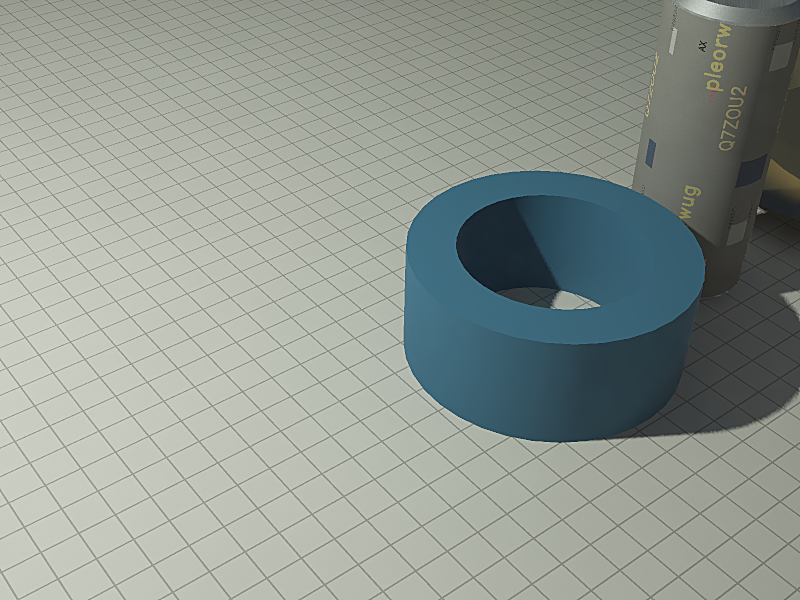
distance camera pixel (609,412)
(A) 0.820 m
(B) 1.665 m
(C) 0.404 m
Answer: C
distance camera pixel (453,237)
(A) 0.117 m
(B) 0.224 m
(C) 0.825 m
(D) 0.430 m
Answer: D
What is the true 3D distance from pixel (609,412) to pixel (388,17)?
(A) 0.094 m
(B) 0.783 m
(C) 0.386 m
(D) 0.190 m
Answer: C
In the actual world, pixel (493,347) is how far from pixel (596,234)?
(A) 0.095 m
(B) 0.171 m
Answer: A
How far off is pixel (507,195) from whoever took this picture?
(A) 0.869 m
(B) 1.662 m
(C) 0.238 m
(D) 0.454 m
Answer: D
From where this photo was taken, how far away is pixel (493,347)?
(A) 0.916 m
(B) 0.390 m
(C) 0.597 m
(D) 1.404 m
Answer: B
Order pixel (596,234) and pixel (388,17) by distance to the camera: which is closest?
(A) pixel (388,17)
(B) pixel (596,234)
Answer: B
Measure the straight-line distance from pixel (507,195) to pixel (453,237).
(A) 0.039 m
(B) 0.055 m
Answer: A
